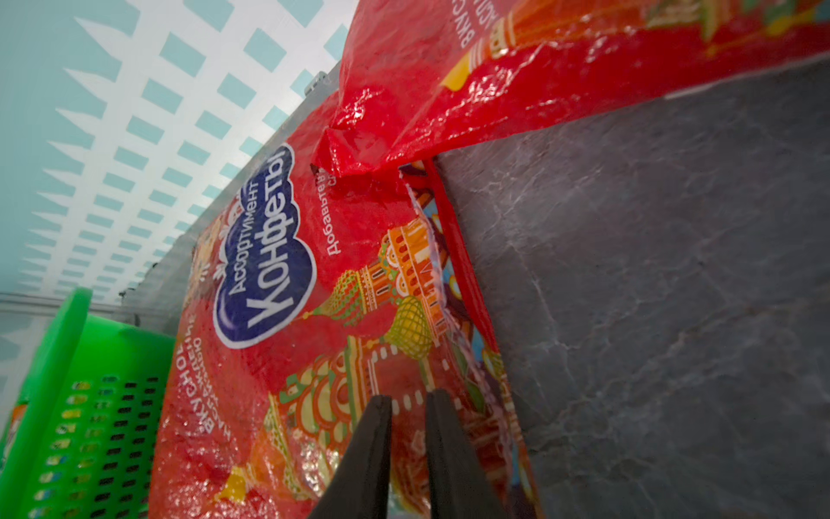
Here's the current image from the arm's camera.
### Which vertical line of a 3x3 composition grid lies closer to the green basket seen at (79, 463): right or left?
left

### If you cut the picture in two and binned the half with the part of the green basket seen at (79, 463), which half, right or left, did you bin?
left

